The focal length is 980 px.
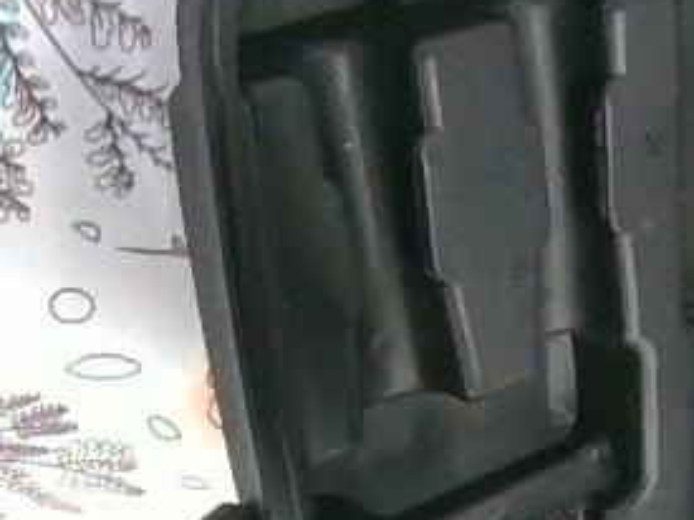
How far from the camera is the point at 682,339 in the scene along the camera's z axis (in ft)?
0.54

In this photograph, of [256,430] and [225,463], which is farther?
[225,463]

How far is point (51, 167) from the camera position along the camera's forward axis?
14.4 centimetres

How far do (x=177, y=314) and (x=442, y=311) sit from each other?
42mm

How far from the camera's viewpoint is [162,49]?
0.476 ft

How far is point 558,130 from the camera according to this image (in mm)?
146

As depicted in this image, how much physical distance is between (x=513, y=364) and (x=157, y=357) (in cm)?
5.6

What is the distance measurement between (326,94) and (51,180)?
0.04 m

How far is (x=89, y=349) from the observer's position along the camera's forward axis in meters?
0.15

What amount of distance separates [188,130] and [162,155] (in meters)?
0.03

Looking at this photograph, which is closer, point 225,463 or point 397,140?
point 397,140

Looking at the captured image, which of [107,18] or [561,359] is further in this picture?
[561,359]

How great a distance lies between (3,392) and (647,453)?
0.349 feet

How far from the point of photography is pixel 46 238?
14.6 cm

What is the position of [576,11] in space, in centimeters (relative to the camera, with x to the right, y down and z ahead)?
(3.3, -3.5, 14.3)

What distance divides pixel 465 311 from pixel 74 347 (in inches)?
2.35

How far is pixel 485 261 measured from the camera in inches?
5.64

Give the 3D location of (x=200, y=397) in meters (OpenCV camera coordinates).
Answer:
(-0.024, 0.023, 0.162)

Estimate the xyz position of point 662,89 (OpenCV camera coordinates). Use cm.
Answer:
(4.7, -2.5, 14.7)

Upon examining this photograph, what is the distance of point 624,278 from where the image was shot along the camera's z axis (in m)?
0.15

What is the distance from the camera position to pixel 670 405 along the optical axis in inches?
6.53
